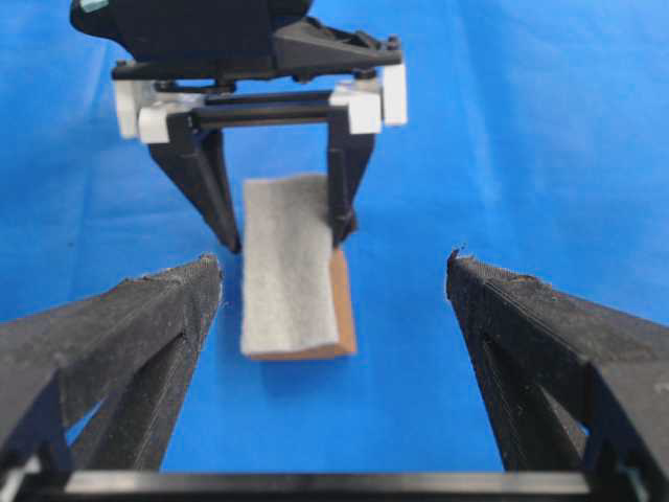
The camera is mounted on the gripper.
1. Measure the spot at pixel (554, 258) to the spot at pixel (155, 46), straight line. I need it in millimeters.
252 millimeters
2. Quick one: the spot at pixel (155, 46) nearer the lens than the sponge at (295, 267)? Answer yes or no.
yes
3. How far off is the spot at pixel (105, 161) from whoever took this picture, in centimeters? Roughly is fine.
47 centimeters
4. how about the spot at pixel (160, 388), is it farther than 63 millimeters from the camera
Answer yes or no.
yes
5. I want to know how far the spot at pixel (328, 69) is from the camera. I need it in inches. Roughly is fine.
11 inches
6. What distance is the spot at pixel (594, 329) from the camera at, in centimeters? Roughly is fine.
10 centimeters
